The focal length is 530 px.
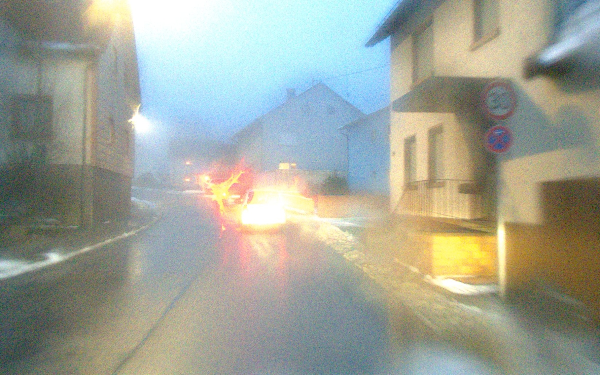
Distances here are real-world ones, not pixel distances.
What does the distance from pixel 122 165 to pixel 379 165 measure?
18.2m

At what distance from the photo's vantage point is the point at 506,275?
9.21m

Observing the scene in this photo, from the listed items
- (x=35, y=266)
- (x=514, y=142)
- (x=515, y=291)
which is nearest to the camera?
(x=514, y=142)

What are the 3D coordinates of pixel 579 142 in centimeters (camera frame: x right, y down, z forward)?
(391, -60, 743)

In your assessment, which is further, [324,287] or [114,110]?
[114,110]

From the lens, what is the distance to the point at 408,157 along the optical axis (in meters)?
14.8

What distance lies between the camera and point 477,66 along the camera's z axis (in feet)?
34.3

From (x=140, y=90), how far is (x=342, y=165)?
27.0 metres

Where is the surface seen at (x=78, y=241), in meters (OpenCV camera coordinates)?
(-5.97, 1.40, 14.44)

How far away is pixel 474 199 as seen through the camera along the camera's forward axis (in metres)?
10.6

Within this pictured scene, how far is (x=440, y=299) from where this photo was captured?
7.32 m

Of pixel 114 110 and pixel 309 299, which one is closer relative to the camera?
pixel 309 299

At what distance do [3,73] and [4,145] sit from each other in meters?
2.66

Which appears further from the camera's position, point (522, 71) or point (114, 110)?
point (114, 110)

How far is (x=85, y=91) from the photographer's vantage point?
59.2 ft

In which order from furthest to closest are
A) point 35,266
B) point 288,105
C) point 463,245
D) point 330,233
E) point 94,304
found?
point 288,105 → point 330,233 → point 35,266 → point 463,245 → point 94,304

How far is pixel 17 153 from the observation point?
1630 centimetres

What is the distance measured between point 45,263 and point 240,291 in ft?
16.2

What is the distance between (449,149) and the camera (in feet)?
38.6

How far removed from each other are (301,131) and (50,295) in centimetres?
4228

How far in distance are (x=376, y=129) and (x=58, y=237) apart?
2467 centimetres

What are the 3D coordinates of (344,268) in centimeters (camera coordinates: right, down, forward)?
(85, 149, 1022)

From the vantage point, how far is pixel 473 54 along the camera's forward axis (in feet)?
35.1
